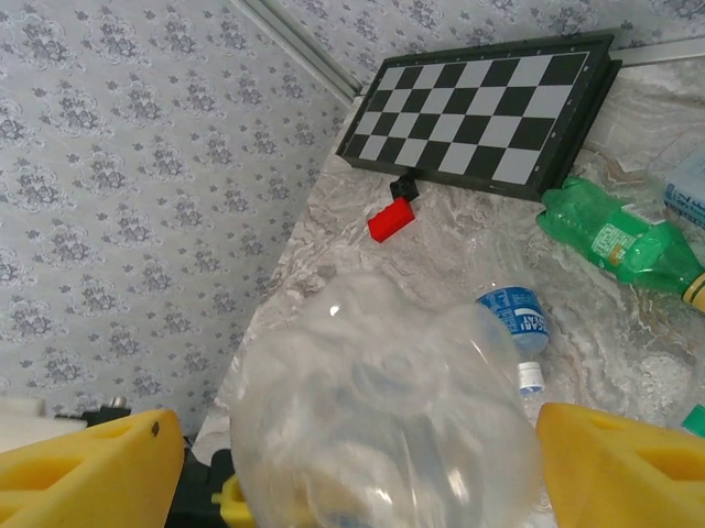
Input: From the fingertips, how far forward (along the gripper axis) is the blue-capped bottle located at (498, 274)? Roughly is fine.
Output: Around 14 inches.
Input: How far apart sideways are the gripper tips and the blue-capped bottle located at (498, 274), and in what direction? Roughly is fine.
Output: Right by 6 inches.
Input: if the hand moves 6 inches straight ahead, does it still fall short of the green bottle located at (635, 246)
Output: Yes.
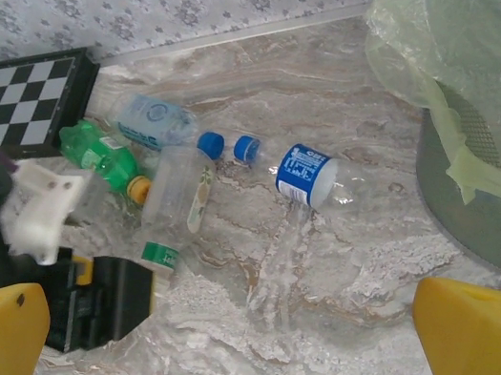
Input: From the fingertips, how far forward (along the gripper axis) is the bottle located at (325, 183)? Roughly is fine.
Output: Around 10 inches.
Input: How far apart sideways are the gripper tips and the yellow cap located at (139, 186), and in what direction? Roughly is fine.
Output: Left by 4 inches.
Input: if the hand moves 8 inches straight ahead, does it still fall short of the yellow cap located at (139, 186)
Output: Yes.
